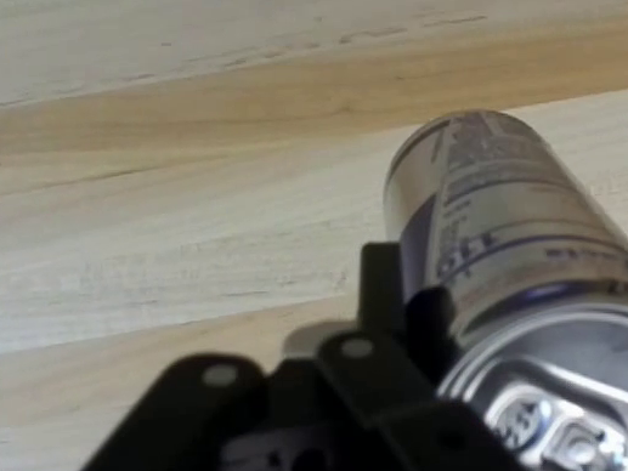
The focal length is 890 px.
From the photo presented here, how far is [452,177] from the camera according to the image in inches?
7.57

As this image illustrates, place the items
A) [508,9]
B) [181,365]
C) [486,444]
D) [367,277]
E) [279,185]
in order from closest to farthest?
[486,444]
[181,365]
[367,277]
[508,9]
[279,185]

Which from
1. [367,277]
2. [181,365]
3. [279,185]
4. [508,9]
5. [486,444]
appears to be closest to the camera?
[486,444]

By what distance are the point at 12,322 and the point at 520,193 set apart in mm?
262

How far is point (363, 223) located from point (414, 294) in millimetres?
204

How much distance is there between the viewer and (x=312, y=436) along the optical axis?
0.119 m

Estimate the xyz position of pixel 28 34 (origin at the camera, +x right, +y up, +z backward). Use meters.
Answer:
(-0.104, 0.074, -0.334)

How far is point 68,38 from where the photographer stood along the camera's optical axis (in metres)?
0.335

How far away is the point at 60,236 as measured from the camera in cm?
36.1

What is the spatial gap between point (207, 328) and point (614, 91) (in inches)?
7.47

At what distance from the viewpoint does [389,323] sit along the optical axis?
134mm

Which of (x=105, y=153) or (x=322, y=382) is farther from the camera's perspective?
(x=105, y=153)

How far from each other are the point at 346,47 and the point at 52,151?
0.119 meters

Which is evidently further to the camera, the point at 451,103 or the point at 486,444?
the point at 451,103

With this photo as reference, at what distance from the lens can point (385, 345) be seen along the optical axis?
4.97 inches

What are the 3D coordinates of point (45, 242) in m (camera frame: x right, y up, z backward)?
(-0.106, -0.002, -0.362)

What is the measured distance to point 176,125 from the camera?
0.345 metres

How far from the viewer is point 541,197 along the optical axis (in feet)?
0.563

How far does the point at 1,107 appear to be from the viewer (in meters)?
0.344

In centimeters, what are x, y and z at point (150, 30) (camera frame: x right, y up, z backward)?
(-6.0, 7.6, -33.3)

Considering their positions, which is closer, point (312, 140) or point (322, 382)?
point (322, 382)

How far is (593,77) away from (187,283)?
0.181m

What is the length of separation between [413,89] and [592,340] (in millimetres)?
220
